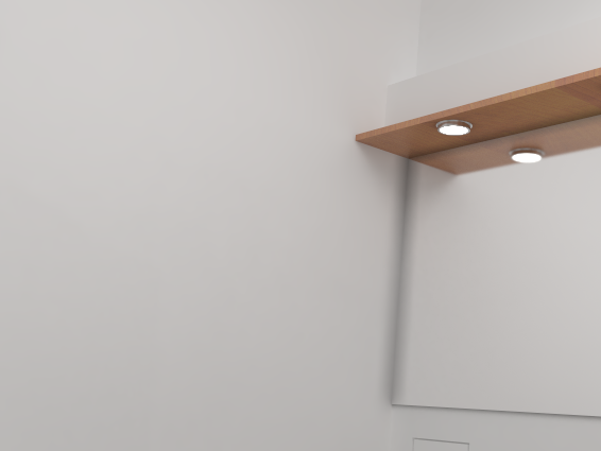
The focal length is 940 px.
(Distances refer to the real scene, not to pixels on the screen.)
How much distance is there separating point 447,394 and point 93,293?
4.03 feet

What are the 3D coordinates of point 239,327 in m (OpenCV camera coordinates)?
(-0.19, 0.32, 2.90)

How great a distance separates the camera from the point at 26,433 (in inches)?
94.9

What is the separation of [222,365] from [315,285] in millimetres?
459

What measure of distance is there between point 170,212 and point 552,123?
3.96 ft

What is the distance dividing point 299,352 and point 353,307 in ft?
0.93

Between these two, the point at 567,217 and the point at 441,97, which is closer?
the point at 567,217

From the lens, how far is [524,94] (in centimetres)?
278

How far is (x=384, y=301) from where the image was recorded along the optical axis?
332 cm

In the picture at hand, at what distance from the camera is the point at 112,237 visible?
2.65 meters

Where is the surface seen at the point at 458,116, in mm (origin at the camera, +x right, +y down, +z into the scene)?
(484, -336, 2991)

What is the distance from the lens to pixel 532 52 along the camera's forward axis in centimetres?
297

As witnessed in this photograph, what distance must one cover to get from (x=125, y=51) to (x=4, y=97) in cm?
42

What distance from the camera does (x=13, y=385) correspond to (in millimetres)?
2405

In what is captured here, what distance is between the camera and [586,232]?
284 cm

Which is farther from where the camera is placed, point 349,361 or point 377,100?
point 377,100

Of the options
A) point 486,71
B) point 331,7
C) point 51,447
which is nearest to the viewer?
point 51,447

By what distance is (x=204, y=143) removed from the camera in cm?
289

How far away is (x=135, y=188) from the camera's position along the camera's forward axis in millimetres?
2716

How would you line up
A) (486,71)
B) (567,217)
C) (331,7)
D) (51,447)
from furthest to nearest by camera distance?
(331,7), (486,71), (567,217), (51,447)

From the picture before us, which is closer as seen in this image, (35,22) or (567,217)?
(35,22)

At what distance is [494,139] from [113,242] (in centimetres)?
132

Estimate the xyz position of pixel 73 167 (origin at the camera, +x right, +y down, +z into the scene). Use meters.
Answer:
(-0.63, -0.16, 2.59)
